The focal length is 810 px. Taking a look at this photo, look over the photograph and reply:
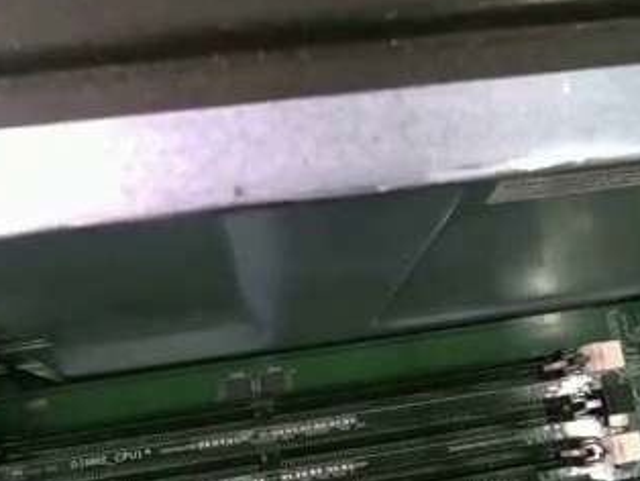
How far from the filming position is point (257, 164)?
0.049 meters

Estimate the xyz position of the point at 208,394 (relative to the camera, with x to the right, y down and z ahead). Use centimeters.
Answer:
(-2.6, 3.6, 19.0)

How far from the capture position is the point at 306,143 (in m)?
0.049

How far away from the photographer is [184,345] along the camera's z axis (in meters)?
0.173

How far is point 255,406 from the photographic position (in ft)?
0.621

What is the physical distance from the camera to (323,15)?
0.050 meters

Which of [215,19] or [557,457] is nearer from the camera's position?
[215,19]

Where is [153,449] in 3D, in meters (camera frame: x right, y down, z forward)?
(-0.038, 0.048, 0.186)

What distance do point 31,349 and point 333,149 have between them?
0.129m

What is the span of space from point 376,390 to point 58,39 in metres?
0.153

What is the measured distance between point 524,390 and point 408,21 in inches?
6.13

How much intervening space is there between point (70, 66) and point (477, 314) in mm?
156

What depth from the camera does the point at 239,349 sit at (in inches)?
7.25

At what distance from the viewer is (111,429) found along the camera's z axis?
18.7 cm

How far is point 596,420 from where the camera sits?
0.599 ft

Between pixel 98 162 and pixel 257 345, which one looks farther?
pixel 257 345

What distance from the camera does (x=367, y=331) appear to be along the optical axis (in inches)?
7.45

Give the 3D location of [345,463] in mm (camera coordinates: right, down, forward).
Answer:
(6, 52, 187)

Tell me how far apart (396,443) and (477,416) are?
20mm

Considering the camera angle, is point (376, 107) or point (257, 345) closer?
point (376, 107)

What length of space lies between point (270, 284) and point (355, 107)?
0.256 feet
